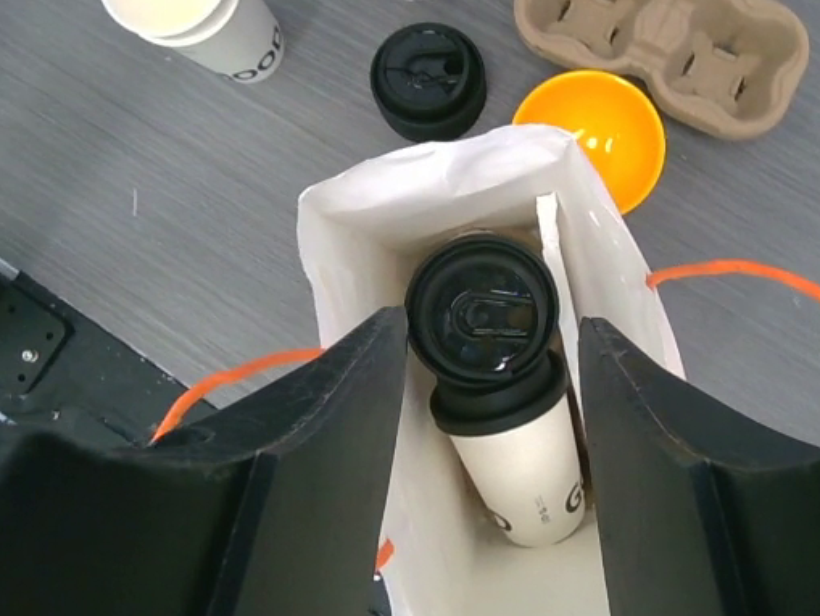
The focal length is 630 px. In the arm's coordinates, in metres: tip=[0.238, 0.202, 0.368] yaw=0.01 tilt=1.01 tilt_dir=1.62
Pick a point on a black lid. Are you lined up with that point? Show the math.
Black lid: at (426, 70)
Spot straight below the gripper: (518, 335)
Error right in the picture ≈ -0.075 m
Error up in the picture ≈ 0.201 m
Picture right, in the arm's axes = (cos(yaw), sin(yaw)) = (cos(0.01), sin(0.01)) = (1.000, 0.010)
Picture up, in the arm's axes = (-sin(yaw), cos(yaw)) = (-0.010, 1.000)
Move = error right × picture right + error up × picture up = -0.075 × (1.000, 0.010) + 0.201 × (-0.010, 1.000) = (-0.077, 0.200) m
New position = tip + move = (0.238, 0.202) + (-0.077, 0.200) = (0.161, 0.402) m
Length of the move = √((-0.077)² + 0.200²) = 0.214 m
Lined up (within 0.02 m)? 0.214 ≥ 0.02, so no
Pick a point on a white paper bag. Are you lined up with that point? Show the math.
White paper bag: at (461, 584)
Spot straight below the gripper: (518, 335)
Error right in the picture ≈ -0.031 m
Error up in the picture ≈ -0.139 m
Picture right, in the arm's axes = (cos(yaw), sin(yaw)) = (cos(0.01), sin(0.01)) = (1.000, 0.010)
Picture up, in the arm's axes = (-sin(yaw), cos(yaw)) = (-0.010, 1.000)
Move = error right × picture right + error up × picture up = -0.031 × (1.000, 0.010) + (-0.139) × (-0.010, 1.000) = (-0.030, -0.139) m
New position = tip + move = (0.238, 0.202) + (-0.030, -0.139) = (0.208, 0.063) m
Length of the move = √((-0.030)² + (-0.139)²) = 0.142 m
Lined up (within 0.02 m)? 0.142 ≥ 0.02, so no
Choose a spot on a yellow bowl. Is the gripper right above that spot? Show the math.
Yellow bowl: at (616, 124)
Spot straight below the gripper: (518, 335)
Error right in the picture ≈ 0.069 m
Error up in the picture ≈ 0.157 m
Picture right, in the arm's axes = (cos(yaw), sin(yaw)) = (cos(0.01), sin(0.01)) = (1.000, 0.010)
Picture up, in the arm's axes = (-sin(yaw), cos(yaw)) = (-0.010, 1.000)
Move = error right × picture right + error up × picture up = 0.069 × (1.000, 0.010) + 0.157 × (-0.010, 1.000) = (0.067, 0.158) m
New position = tip + move = (0.238, 0.202) + (0.067, 0.158) = (0.305, 0.360) m
Length of the move = √(0.067² + 0.158²) = 0.172 m
Lined up (within 0.02 m)? 0.172 ≥ 0.02, so no
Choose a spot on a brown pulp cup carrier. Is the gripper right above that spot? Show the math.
Brown pulp cup carrier: at (719, 52)
Spot straight below the gripper: (518, 335)
Error right in the picture ≈ 0.152 m
Error up in the picture ≈ 0.222 m
Picture right, in the arm's axes = (cos(yaw), sin(yaw)) = (cos(0.01), sin(0.01)) = (1.000, 0.010)
Picture up, in the arm's axes = (-sin(yaw), cos(yaw)) = (-0.010, 1.000)
Move = error right × picture right + error up × picture up = 0.152 × (1.000, 0.010) + 0.222 × (-0.010, 1.000) = (0.150, 0.224) m
New position = tip + move = (0.238, 0.202) + (0.150, 0.224) = (0.388, 0.426) m
Length of the move = √(0.150² + 0.224²) = 0.270 m
Lined up (within 0.02 m)? 0.270 ≥ 0.02, so no
